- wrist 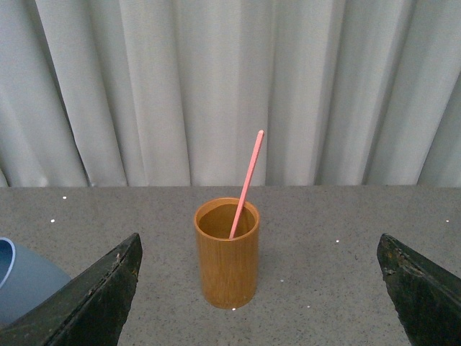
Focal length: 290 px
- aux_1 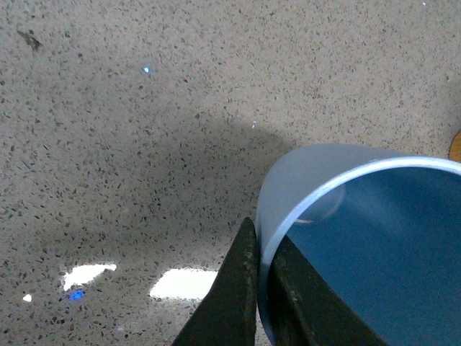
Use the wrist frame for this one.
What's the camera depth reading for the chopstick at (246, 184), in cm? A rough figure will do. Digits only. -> 37
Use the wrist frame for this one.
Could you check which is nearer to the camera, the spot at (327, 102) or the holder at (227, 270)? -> holder at (227, 270)
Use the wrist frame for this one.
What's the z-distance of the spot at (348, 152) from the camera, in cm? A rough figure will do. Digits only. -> 63
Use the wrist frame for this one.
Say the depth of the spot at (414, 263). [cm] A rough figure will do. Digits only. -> 8
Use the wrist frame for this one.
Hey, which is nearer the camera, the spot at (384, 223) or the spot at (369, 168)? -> spot at (384, 223)
